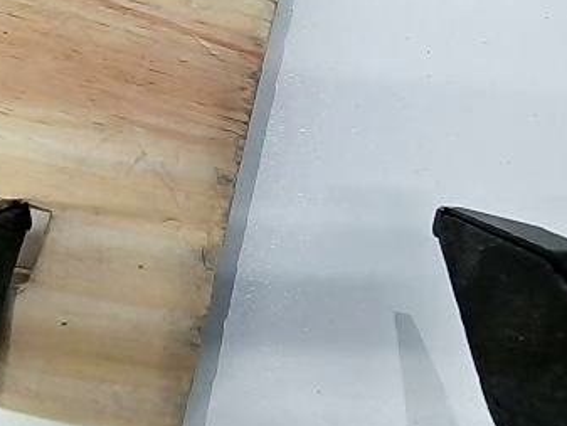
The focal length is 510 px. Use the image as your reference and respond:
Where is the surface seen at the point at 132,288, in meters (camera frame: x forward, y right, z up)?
(0.094, -0.028, -0.014)

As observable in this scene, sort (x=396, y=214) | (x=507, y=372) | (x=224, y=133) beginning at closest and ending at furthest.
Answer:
(x=507, y=372) < (x=224, y=133) < (x=396, y=214)

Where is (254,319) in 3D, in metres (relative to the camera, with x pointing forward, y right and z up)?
(0.122, -0.007, -0.025)

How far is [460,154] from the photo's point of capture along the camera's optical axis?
14.7 cm

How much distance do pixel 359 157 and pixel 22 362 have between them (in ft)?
0.306

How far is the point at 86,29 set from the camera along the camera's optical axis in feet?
0.343

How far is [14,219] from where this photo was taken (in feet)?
0.266

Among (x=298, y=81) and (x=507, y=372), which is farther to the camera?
(x=298, y=81)

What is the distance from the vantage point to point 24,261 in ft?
0.293

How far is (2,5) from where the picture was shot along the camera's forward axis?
0.102 m

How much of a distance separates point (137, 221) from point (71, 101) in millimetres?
29

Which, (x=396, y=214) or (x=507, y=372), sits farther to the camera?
(x=396, y=214)

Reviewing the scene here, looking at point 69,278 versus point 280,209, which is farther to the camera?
point 280,209

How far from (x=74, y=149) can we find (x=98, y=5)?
34 millimetres

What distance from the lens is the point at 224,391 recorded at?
0.381ft

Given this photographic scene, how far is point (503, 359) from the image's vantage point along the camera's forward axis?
8.0 cm

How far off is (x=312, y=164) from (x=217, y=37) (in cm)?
4.2

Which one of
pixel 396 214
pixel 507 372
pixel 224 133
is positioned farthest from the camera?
pixel 396 214

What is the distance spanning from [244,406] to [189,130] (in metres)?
0.062

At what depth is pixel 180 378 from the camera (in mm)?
93

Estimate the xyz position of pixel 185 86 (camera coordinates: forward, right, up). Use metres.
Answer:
(0.106, -0.021, 0.027)

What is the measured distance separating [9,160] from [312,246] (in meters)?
0.072

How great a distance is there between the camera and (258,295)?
124mm
